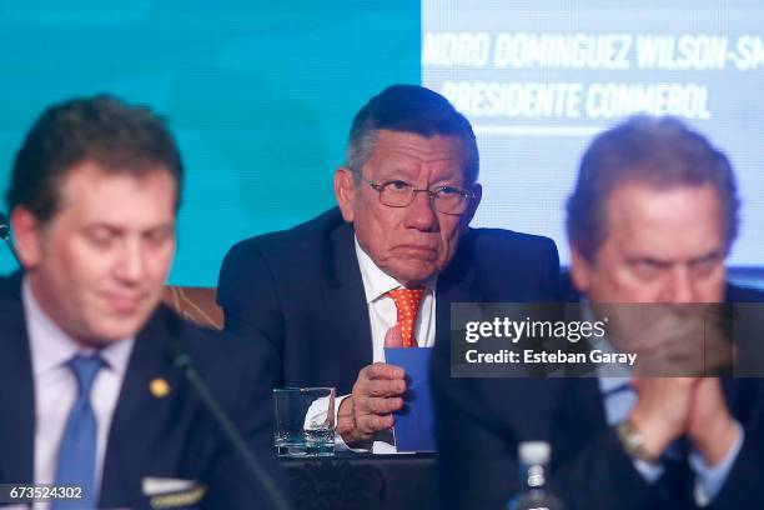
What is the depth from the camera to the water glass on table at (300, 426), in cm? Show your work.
Edges: (303, 387), (303, 456)
Real size across the line of sight ≈ 16.4 cm
Size in the image = 456 − 387 = 69 px
Focal length ≈ 2930 px
Depth = focal length × real size ÷ size in the image = 2930 × 16.4 ÷ 69 = 696.4 cm
